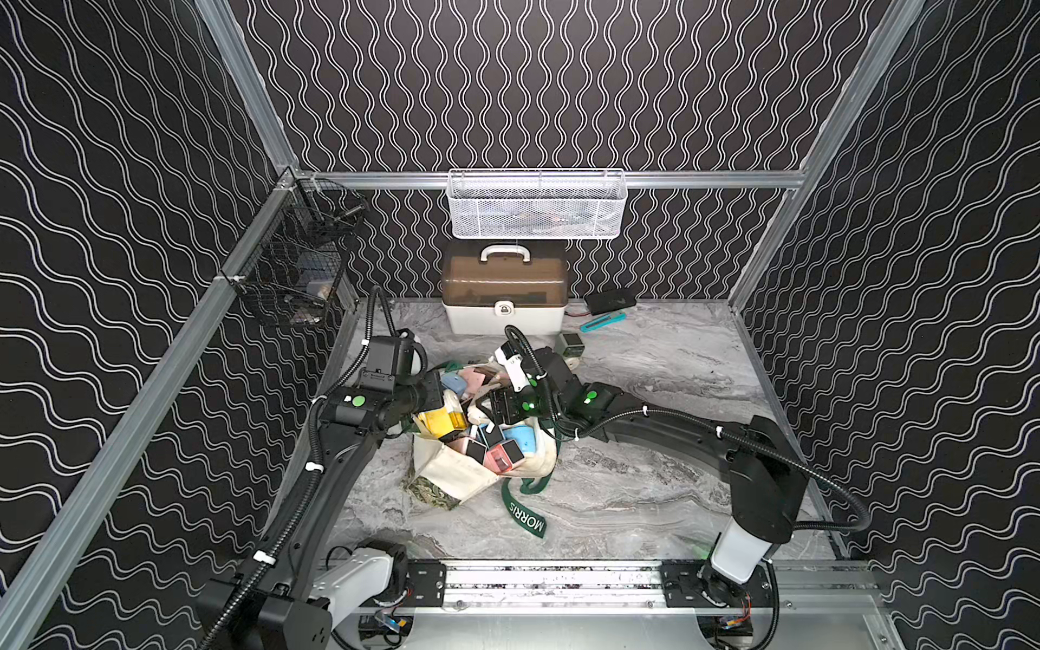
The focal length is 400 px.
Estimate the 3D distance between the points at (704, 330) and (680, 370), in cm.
18.2
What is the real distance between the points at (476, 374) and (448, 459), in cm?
24.8
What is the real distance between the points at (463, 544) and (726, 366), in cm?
79.3
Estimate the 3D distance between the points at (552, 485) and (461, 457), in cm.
26.9
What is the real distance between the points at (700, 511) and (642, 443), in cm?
41.6
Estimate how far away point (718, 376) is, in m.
1.059
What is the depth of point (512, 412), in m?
0.715
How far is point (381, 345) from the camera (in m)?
0.569
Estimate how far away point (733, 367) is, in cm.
107.2
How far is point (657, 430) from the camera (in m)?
0.532
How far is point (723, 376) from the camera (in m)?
1.063
